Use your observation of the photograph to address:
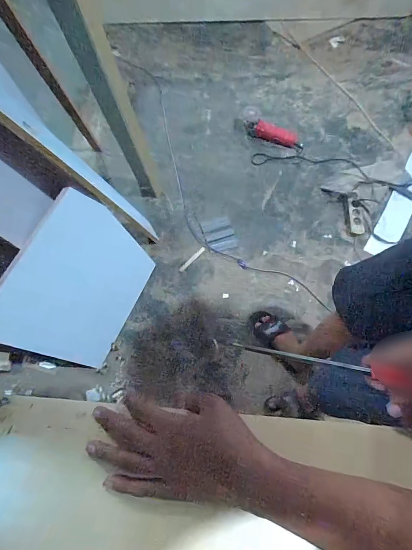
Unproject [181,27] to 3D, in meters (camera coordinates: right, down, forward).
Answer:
(-0.123, -1.229, 1.516)

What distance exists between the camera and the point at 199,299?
117.3 centimetres

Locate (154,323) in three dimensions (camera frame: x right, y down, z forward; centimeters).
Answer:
(-19.5, 18.4, 114.9)

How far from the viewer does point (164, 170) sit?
1344 mm

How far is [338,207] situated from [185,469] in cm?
122.7

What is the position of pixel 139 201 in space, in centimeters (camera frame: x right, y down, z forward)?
(-27.6, -30.4, 125.8)

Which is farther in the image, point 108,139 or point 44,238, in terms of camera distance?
point 108,139

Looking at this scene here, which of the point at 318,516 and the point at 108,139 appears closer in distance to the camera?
the point at 318,516

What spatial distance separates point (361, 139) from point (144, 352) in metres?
1.31

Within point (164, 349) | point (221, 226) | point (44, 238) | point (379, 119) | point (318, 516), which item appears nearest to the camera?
point (318, 516)

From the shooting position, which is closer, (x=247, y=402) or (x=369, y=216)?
(x=247, y=402)

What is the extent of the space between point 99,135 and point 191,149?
41.7 cm

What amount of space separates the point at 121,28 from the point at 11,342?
152.9cm

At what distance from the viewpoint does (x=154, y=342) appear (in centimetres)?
112.8

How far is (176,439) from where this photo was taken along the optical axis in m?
0.32

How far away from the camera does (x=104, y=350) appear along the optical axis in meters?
1.09

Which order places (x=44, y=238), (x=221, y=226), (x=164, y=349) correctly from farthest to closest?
(x=221, y=226) → (x=164, y=349) → (x=44, y=238)

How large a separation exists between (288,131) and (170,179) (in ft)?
1.88

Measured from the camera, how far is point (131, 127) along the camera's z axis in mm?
1365

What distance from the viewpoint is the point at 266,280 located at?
3.917ft

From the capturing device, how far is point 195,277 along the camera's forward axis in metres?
1.20

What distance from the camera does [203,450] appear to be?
0.32 meters

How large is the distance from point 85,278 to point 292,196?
2.941 feet
